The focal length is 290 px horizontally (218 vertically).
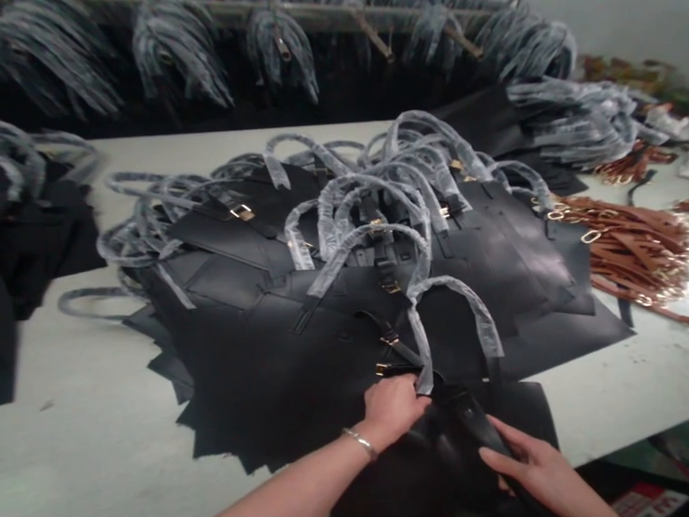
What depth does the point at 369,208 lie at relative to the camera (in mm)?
622

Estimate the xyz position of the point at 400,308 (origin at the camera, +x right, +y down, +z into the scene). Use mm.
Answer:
(103, 122, 515)

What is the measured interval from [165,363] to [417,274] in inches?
18.01

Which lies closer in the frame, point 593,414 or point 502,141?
point 593,414

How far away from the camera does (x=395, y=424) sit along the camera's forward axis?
13.15 inches

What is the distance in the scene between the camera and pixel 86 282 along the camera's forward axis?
0.599 m

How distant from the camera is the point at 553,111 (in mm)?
729

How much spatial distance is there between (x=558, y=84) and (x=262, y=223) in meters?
0.870

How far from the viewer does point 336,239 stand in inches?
21.55

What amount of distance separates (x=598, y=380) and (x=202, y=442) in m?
0.646

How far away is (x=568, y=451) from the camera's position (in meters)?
0.348

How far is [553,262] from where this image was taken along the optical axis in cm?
57.5

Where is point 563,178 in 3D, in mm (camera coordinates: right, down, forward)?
(616, -298, 784)

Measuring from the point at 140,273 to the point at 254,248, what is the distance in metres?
0.198

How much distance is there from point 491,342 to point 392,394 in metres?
0.208

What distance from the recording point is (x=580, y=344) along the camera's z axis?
465 millimetres

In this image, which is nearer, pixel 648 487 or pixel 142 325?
pixel 142 325

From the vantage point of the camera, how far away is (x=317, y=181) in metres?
0.691

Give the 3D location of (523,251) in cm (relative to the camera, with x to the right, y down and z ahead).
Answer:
(36.6, -2.0, 55.9)

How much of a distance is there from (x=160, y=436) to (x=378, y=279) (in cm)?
44.3

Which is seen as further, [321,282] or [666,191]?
[666,191]
